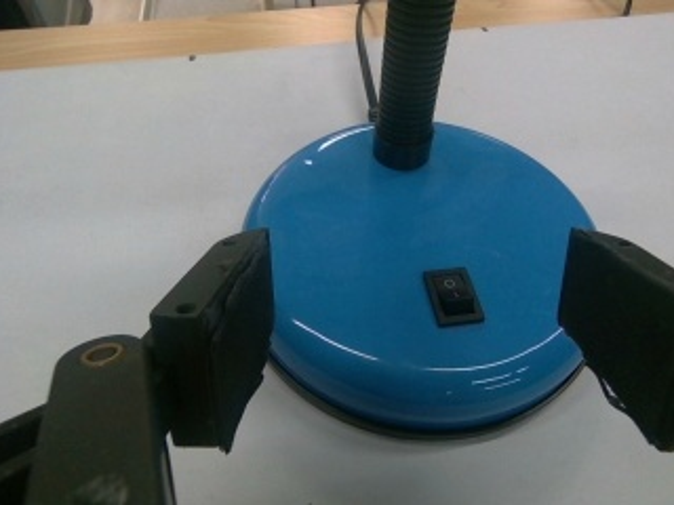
(1) What depth does the camera see the spot at pixel (662, 455) at?
Solution: Around 13.6cm.
(2) how far away is the spot at pixel (32, 108) from the camera in this shot
Solution: Around 25.9cm.
(3) the depth at the rocker switch located at (453, 295)?
Solution: Around 14.4cm.
(4) The spot at pixel (188, 38) vs the spot at pixel (447, 474): is the first one nearer the camera?
Solution: No.
(5) Pick the nearer of the spot at pixel (321, 243) and the spot at pixel (131, 93).
Solution: The spot at pixel (321, 243).
